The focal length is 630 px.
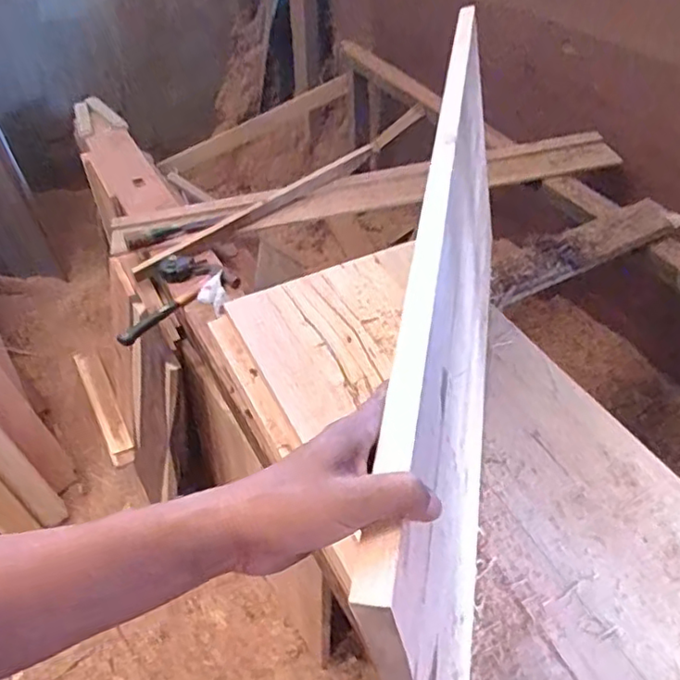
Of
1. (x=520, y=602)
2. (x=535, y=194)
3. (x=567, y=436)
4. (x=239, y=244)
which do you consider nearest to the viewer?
(x=520, y=602)

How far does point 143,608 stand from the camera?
13.63 inches

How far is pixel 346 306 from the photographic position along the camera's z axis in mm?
1123

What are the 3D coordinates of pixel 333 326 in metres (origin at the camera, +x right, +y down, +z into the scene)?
(-0.011, -0.022, 1.076)

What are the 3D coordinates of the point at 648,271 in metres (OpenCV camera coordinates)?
(0.887, -0.195, 1.861)

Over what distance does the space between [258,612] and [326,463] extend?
1.349m

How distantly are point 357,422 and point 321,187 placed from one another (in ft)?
4.510

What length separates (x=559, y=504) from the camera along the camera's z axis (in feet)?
2.627

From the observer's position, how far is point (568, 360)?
6.676 feet

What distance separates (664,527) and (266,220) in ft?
3.723

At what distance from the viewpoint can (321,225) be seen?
2.414m

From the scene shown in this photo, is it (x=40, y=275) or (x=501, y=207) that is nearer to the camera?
(x=501, y=207)

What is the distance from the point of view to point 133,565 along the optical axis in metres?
0.327

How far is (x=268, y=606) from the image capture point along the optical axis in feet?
4.977

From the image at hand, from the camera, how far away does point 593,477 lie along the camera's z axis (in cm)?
82.6

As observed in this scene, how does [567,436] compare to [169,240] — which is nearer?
[567,436]

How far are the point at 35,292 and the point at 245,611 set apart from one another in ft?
5.603

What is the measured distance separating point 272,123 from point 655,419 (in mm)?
1856

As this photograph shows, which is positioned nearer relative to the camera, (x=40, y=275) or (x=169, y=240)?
(x=169, y=240)

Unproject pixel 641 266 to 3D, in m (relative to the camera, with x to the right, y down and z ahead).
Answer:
(0.869, -0.211, 1.863)

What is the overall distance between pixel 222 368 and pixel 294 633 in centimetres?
73.8

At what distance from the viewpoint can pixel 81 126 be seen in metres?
2.469

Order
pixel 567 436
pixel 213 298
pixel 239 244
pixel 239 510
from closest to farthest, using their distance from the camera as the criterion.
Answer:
pixel 239 510
pixel 567 436
pixel 213 298
pixel 239 244
